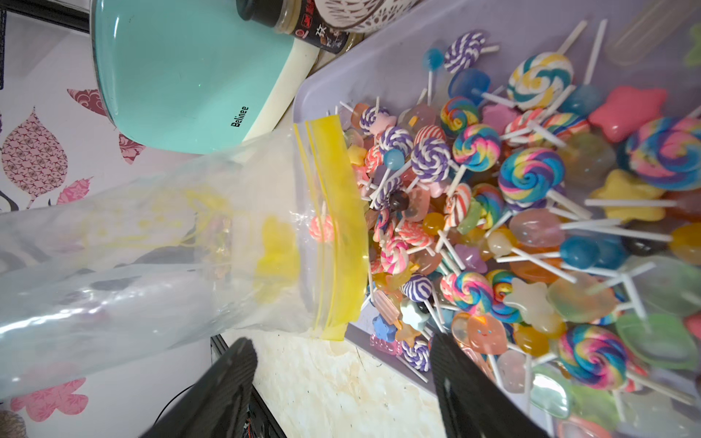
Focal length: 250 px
From the viewpoint, the spot at 460,169 is farther than the spot at 605,239 by approximately 3.9 centimeters.
Of the spot at 479,25 and the spot at 493,156, the more distant from the viewpoint is the spot at 479,25.
Measured from the camera, the spot at 117,169 is 60.4 centimeters away.
Comparing the spot at 103,386 and the spot at 597,226, the smaller distance from the camera belongs to the spot at 597,226.
